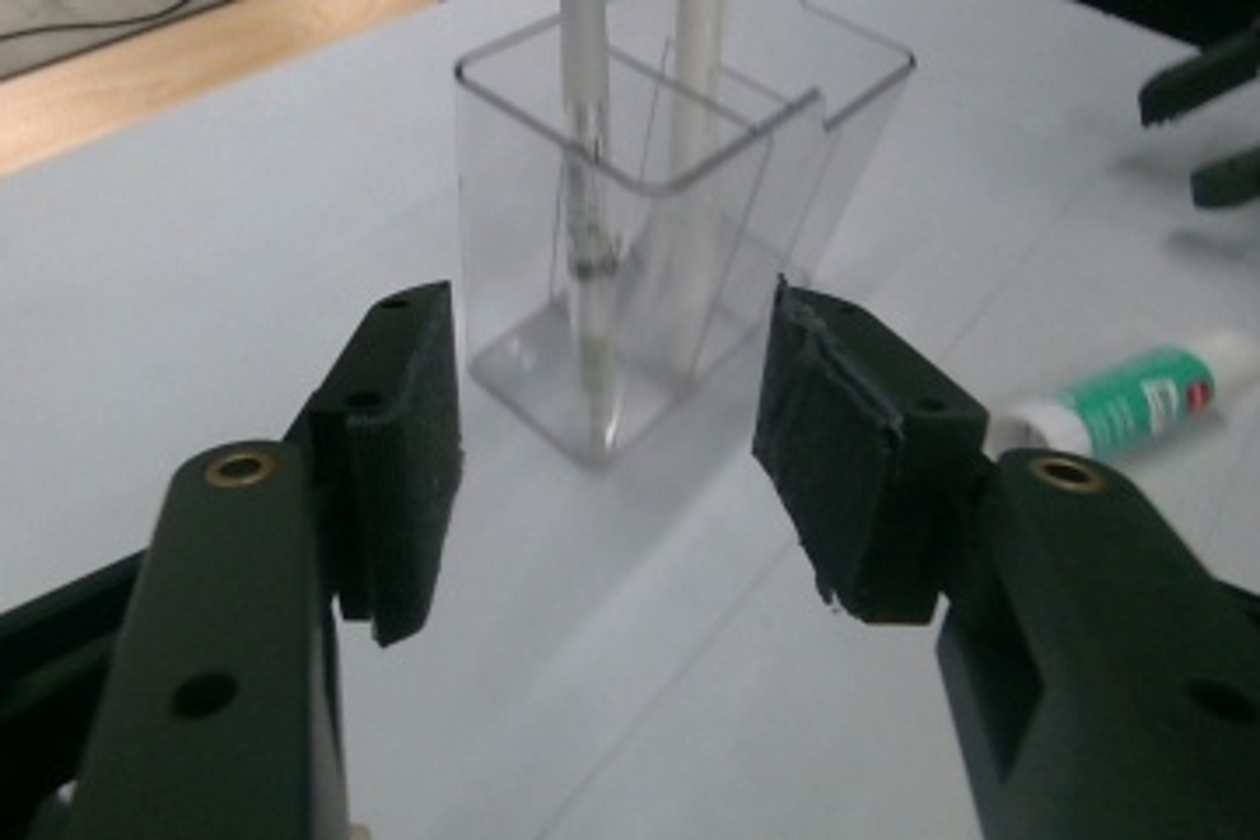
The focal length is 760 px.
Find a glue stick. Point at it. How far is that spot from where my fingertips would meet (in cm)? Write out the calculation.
Where the fingertips would meet: pixel (593, 387), depth ≈ 10.8 cm
Glue stick: pixel (1125, 407), depth ≈ 22.4 cm
Ahead = object depth - fingertip depth = 22.4 - 10.8 = 11.6 cm
Right of the fingertips ≈ 16.4 cm
Down from the fingertips ≈ 0.1 cm
Distance = √(ahead² + right² + down²) = √(11.6² + 16.4² + 0.1²) = 20.1 cm
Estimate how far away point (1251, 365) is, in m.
0.245
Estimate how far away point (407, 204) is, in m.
0.292
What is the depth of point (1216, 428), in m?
0.255
